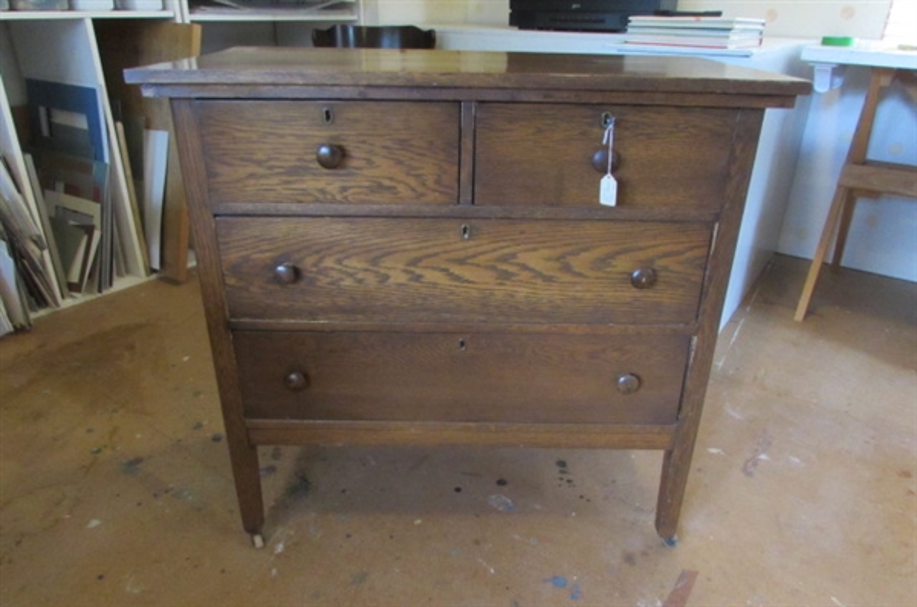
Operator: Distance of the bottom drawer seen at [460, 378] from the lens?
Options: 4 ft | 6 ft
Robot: 4 ft
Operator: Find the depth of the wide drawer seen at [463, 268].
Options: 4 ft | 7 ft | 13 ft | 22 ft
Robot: 4 ft
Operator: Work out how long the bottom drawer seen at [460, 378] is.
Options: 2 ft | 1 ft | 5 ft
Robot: 2 ft
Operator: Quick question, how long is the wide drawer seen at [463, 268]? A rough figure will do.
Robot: 2 ft
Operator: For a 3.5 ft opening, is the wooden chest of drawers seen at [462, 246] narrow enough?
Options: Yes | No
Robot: Yes
